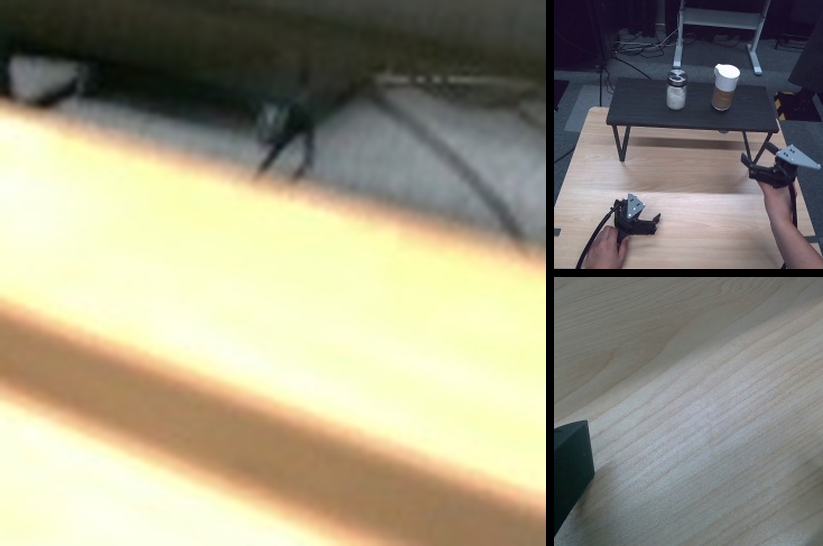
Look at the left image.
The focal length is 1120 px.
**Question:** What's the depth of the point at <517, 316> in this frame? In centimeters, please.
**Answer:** around 44.7 centimeters

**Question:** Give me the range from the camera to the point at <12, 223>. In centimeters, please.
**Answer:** around 50.5 centimeters

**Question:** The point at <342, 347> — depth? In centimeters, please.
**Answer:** around 42.9 centimeters

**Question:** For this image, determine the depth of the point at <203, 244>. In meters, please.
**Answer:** around 0.489 meters

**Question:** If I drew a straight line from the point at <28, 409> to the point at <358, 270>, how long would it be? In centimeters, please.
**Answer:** around 15.2 centimeters

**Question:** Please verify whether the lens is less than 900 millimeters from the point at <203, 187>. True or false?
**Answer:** true

